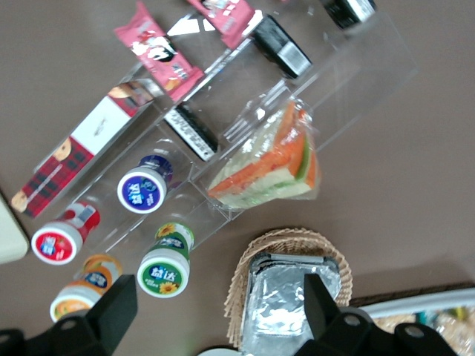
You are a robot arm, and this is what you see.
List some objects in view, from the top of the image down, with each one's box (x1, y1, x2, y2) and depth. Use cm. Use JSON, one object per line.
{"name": "pink snack packet", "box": [188, 0, 255, 50], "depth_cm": 37.4}
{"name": "pink snack packet", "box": [114, 1, 203, 102], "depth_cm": 37.8}
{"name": "clear plastic display rack", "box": [72, 1, 416, 273], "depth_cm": 46.4}
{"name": "red plaid cookie box", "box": [10, 81, 153, 217], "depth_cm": 37.1}
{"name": "wrapped sandwich", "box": [208, 100, 321, 209], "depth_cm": 25.3}
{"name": "blue-labeled white-capped bottle", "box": [117, 155, 173, 214], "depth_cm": 34.0}
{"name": "green-labeled white-capped bottle", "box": [137, 222, 194, 298], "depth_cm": 30.8}
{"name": "wicker basket", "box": [225, 228, 353, 347], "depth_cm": 51.7}
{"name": "silver foil package", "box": [241, 254, 341, 356], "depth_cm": 52.7}

